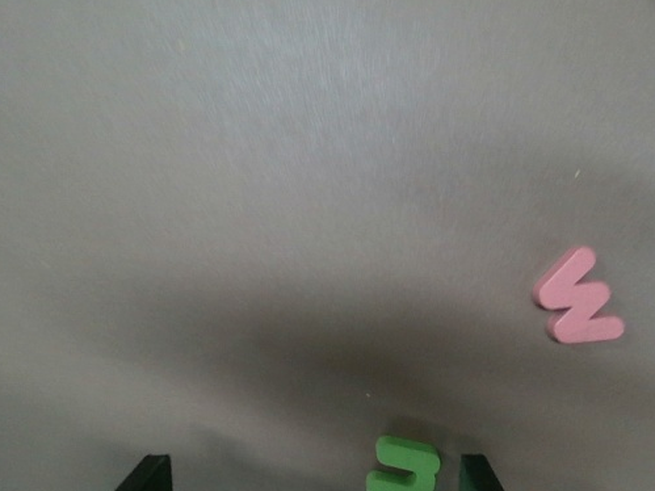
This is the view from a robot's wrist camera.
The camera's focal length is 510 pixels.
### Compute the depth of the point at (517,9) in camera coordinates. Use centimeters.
Looks like 17.4 centimeters.

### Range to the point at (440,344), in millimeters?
183 millimeters, roughly.

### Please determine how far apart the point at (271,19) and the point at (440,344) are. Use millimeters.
Straight line: 128 millimeters.

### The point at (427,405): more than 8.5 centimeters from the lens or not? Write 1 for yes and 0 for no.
1

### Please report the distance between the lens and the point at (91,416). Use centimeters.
About 18.9 centimeters from the camera.

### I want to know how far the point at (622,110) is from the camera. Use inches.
About 6.9 inches from the camera.

